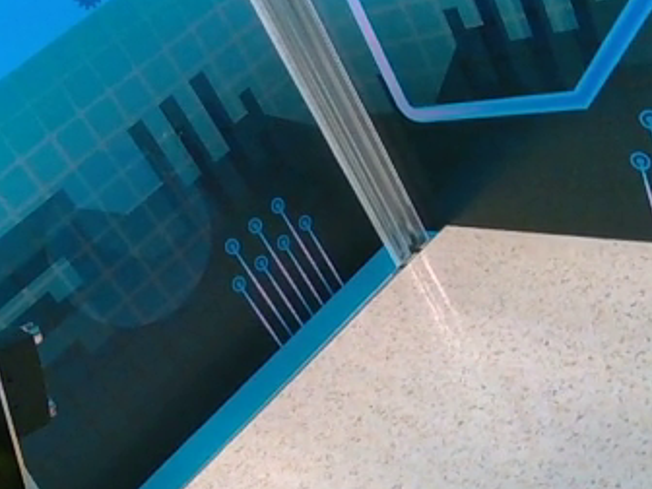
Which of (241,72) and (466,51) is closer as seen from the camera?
(466,51)

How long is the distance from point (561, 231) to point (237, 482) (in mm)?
410

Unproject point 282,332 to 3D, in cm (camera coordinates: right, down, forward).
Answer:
(-5.2, 10.5, 89.1)

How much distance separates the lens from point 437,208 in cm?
92.0

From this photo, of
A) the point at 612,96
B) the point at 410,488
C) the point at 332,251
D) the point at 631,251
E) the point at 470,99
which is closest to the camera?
the point at 410,488

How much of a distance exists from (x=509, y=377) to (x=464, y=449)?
0.08 m

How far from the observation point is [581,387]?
61.8 centimetres

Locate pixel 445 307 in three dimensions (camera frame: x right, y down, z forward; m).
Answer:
(0.119, 0.066, 0.792)

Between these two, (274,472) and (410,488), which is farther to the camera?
(274,472)

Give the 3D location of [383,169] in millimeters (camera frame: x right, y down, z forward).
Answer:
(64, -86, 926)

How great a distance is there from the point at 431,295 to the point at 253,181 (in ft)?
0.76

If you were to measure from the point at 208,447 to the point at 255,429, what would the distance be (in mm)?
65

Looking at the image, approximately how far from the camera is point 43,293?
2.347ft

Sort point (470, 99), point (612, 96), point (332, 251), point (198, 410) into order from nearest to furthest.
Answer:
point (612, 96) < point (470, 99) < point (198, 410) < point (332, 251)

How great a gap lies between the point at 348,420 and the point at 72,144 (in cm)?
37.4

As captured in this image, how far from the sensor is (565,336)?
67.6cm

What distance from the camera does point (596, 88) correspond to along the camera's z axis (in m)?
0.67

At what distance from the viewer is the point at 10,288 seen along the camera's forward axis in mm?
695

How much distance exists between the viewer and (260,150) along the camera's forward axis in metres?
0.85

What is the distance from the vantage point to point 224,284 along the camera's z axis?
0.84 m

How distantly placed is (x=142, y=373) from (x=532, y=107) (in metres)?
0.46

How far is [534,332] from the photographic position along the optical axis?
0.70 m

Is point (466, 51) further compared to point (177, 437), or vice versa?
point (177, 437)
